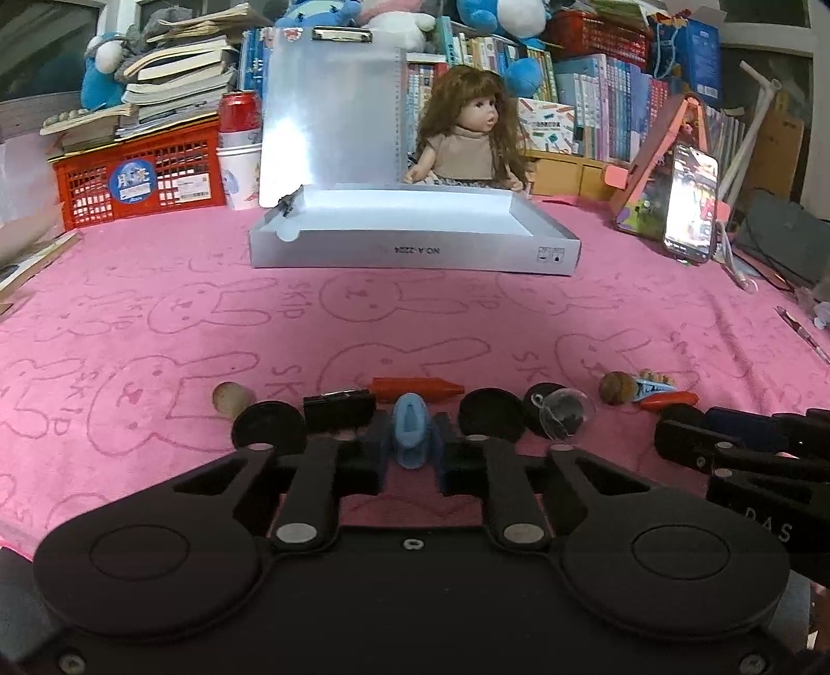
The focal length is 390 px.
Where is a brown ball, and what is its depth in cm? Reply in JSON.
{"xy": [618, 387], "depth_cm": 18.8}
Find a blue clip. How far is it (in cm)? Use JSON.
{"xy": [656, 387], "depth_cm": 19.3}
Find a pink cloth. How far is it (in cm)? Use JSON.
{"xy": [415, 322], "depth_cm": 25.8}
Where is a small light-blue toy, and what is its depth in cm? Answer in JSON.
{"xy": [411, 431], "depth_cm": 13.2}
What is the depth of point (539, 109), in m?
0.592
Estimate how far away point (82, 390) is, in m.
0.171
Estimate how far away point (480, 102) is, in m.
0.492
